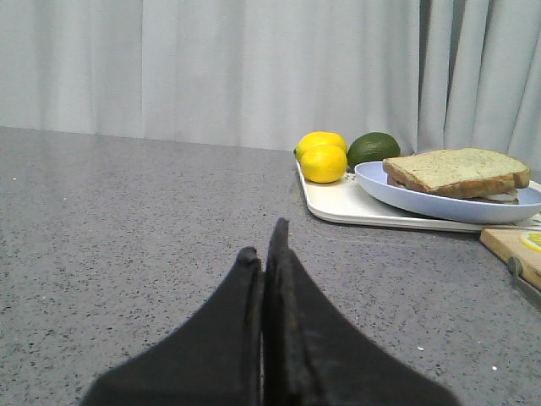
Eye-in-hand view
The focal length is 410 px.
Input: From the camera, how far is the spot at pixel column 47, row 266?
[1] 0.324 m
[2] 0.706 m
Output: 1
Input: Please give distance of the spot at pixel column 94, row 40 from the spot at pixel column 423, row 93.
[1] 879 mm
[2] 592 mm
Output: 2
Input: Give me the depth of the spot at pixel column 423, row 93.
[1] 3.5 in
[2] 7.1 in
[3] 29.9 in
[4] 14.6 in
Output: 3
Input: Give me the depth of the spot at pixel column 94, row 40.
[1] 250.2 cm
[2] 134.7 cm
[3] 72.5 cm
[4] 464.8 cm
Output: 3
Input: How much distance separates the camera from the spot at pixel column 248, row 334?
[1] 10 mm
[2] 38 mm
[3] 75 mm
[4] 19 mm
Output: 3
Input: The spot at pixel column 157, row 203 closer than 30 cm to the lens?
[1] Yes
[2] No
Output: 2
